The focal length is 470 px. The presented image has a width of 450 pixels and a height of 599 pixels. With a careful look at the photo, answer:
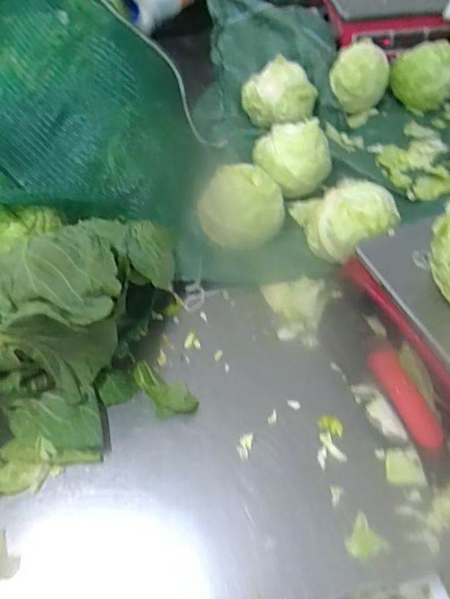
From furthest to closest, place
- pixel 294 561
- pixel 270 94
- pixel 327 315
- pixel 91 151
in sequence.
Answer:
pixel 270 94 > pixel 91 151 > pixel 327 315 > pixel 294 561

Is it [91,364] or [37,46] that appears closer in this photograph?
[91,364]

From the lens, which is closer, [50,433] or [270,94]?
[50,433]

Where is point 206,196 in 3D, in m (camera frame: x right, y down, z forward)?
(-0.026, -0.145, 0.661)

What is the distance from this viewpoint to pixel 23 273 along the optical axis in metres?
0.482

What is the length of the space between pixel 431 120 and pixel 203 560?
0.869 m

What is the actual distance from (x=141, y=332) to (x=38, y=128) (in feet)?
1.163

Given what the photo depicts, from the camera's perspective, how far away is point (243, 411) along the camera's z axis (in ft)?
1.694

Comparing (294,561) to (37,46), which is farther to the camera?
(37,46)

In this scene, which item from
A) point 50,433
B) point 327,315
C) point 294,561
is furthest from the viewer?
point 327,315

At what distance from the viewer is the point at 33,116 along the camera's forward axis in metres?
0.693

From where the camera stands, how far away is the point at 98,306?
19.12 inches

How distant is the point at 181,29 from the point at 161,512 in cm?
118.4

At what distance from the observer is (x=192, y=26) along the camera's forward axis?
122.3cm

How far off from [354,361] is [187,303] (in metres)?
0.231

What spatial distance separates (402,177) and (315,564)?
0.614 m

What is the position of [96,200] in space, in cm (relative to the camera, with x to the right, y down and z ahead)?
(-17.8, -13.6, 65.0)

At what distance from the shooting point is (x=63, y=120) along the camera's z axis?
69.5cm

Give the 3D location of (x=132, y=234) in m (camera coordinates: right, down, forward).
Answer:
(-0.118, -0.083, 0.601)

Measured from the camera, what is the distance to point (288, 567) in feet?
1.369

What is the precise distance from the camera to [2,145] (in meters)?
0.692

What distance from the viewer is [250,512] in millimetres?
450

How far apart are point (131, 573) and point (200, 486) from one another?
3.78 inches
